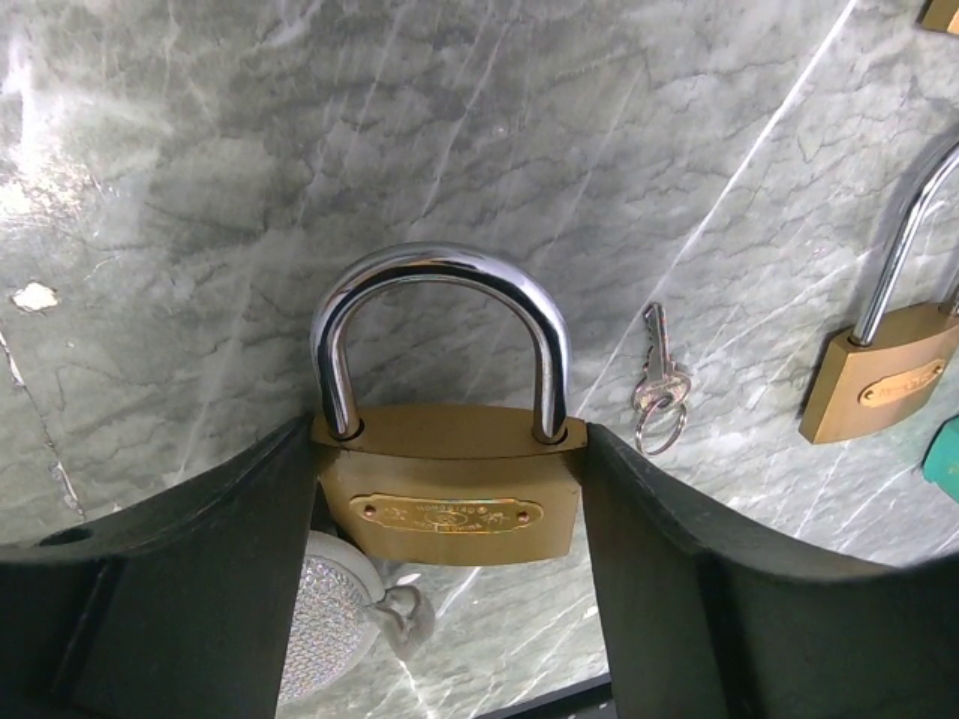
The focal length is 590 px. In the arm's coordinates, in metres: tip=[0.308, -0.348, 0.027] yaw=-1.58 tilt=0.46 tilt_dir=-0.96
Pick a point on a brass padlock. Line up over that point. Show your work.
Brass padlock: at (427, 483)
Spot straight below the gripper: (454, 432)
Gap right in the image ≈ -0.011 m
Gap up in the image ≈ 0.000 m
Image right, in the arm's axes = (cos(yaw), sin(yaw)) = (cos(-1.58), sin(-1.58)) = (-0.009, -1.000)
Image up, in the arm's axes = (-sin(yaw), cos(yaw)) = (1.000, -0.009)
Move = gap right × image right + gap up × image up = -0.011 × (-0.009, -1.000) + 0.000 × (1.000, -0.009) = (0.000, 0.011) m
Goal = tip + move = (0.308, -0.348) + (0.000, 0.011) = (0.308, -0.337) m
Length of the move = √(0.000² + 0.011²) = 0.011 m
Lined up before the move (within 0.02 m)? 0.011 < 0.02, so yes
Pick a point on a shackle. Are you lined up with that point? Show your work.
Shackle: at (394, 265)
Spot straight below the gripper: (454, 432)
Gap right in the image ≈ -0.013 m
Gap up in the image ≈ 0.052 m
Image right, in the arm's axes = (cos(yaw), sin(yaw)) = (cos(-1.58), sin(-1.58)) = (-0.009, -1.000)
Image up, in the arm's axes = (-sin(yaw), cos(yaw)) = (1.000, -0.009)
Move = gap right × image right + gap up × image up = -0.013 × (-0.009, -1.000) + 0.052 × (1.000, -0.009) = (0.052, 0.013) m
Goal = tip + move = (0.308, -0.348) + (0.052, 0.013) = (0.360, -0.335) m
Length of the move = √(0.052² + 0.013²) = 0.054 m
Lined up (within 0.02 m)? 0.054 ≥ 0.02, so no
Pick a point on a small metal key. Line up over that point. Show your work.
Small metal key: at (664, 381)
Spot straight below the gripper: (454, 432)
Gap right in the image ≈ 0.076 m
Gap up in the image ≈ -0.013 m (as if seen from straight overhead; perspective puts the point's pixel above the landing spot)
Image right, in the arm's axes = (cos(yaw), sin(yaw)) = (cos(-1.58), sin(-1.58)) = (-0.009, -1.000)
Image up, in the arm's axes = (-sin(yaw), cos(yaw)) = (1.000, -0.009)
Move = gap right × image right + gap up × image up = 0.076 × (-0.009, -1.000) + (-0.013) × (1.000, -0.009) = (-0.014, -0.076) m
Goal = tip + move = (0.308, -0.348) + (-0.014, -0.076) = (0.294, -0.424) m
Length of the move = √((-0.014)² + (-0.076)²) = 0.077 m
Lined up before the move (within 0.02 m)? 0.077 ≥ 0.02, so no
